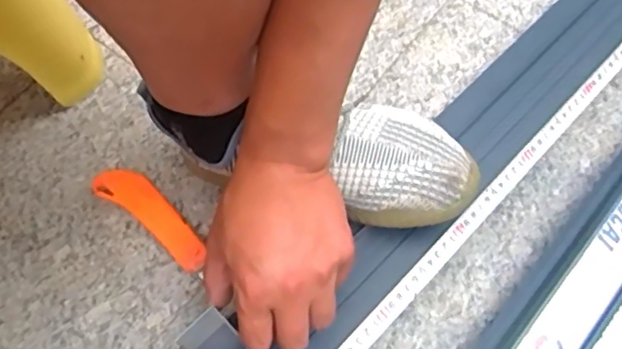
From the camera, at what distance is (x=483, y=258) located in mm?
564

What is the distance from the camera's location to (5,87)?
0.64 m

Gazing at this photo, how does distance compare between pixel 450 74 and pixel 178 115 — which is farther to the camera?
pixel 450 74

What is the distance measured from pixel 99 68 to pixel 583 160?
1.703 feet

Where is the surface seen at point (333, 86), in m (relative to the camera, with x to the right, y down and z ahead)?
(0.015, -0.057, 0.380)

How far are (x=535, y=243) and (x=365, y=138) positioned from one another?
214 millimetres

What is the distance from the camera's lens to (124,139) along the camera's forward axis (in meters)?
0.61

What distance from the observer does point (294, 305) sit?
1.317 feet

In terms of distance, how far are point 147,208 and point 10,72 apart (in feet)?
0.79

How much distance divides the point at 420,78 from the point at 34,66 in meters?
0.39

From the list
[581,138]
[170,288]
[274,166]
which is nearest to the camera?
[274,166]

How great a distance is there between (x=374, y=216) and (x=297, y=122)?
13.9cm

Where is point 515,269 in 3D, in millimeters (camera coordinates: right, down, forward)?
(195, 90, 561)

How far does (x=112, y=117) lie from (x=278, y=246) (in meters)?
0.31

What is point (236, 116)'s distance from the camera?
0.44 meters

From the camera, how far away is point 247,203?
408mm

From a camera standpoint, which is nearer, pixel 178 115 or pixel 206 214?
pixel 178 115

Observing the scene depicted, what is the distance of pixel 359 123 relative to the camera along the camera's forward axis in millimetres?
495

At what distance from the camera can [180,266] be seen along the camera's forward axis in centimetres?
55.8

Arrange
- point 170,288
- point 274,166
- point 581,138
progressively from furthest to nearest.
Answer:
point 581,138 > point 170,288 > point 274,166

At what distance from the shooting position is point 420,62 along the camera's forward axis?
64.8cm

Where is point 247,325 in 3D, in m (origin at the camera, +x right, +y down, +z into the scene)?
(-0.044, 0.105, 0.410)

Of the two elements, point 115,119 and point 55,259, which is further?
point 115,119
